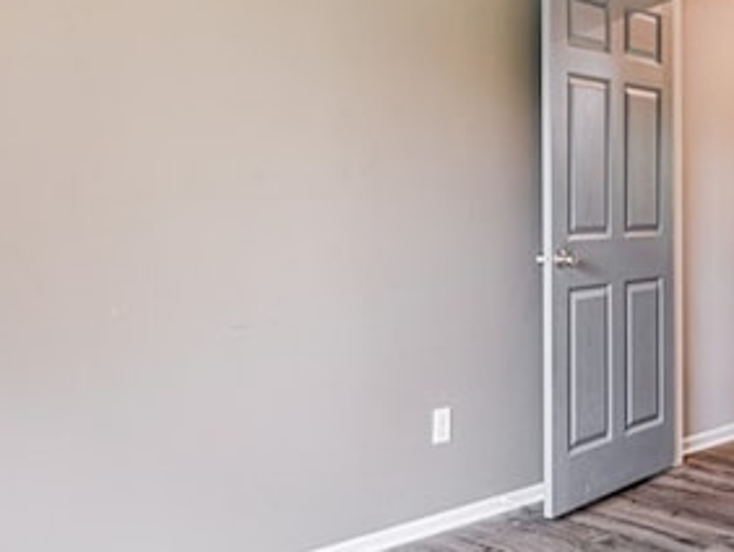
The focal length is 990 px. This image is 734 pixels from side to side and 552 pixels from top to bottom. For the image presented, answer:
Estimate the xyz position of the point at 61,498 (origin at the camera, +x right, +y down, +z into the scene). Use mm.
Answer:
(-766, 564, 2829)

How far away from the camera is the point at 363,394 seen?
11.1 feet

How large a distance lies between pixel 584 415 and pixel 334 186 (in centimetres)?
131

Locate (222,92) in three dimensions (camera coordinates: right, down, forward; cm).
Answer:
(-41, -54, 300)

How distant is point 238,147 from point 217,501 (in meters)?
1.04

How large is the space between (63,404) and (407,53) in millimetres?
1535

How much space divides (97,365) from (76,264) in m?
0.28

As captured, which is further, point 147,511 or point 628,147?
point 628,147

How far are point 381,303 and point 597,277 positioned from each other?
89 cm

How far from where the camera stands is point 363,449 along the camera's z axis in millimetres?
3400

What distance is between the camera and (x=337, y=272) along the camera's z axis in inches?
129

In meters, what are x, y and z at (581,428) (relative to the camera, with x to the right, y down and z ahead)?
(0.81, 0.57, 3.72)

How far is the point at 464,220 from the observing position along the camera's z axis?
3.60 metres

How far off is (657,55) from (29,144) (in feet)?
8.09

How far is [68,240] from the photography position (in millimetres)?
2778

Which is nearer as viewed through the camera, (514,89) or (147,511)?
(147,511)

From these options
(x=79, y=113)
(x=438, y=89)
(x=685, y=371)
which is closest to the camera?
(x=79, y=113)

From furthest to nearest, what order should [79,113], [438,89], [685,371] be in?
[685,371] → [438,89] → [79,113]

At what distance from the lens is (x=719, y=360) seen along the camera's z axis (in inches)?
182

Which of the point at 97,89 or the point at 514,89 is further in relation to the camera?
the point at 514,89

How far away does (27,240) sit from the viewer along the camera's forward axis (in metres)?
2.71

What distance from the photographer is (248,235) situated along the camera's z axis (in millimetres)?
3085

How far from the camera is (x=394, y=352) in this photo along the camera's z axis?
11.3ft
